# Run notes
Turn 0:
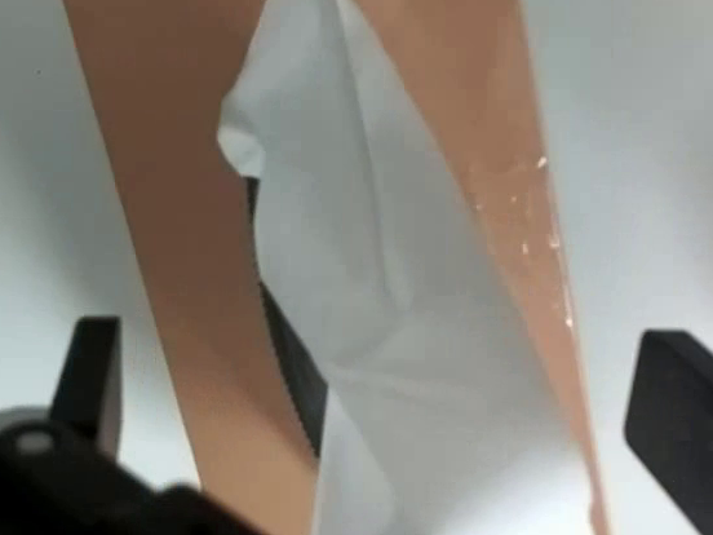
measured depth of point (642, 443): 166 millimeters
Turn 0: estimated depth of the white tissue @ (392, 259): 155 millimeters
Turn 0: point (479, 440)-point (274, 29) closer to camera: point (479, 440)
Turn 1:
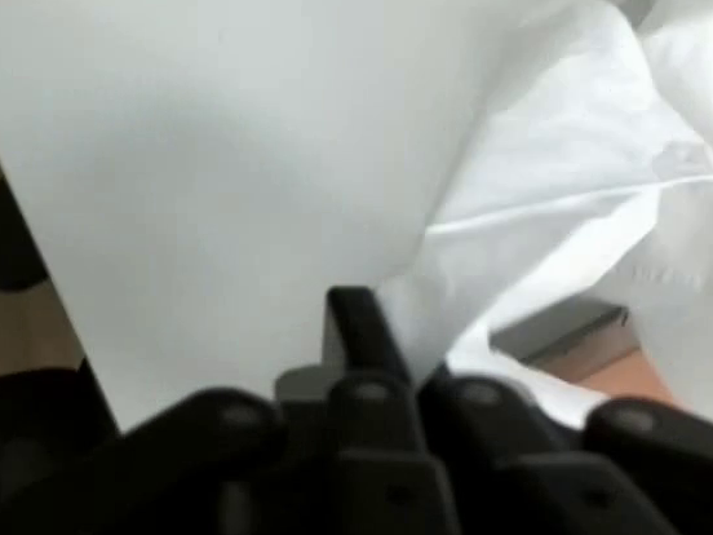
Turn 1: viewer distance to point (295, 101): 540 millimeters
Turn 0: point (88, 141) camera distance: 389 millimeters
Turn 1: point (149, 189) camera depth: 566 millimeters
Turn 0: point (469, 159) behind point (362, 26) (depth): 66 millimeters
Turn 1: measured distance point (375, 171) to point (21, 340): 1048 millimeters
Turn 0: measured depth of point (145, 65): 245 millimeters
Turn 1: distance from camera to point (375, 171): 535 millimeters
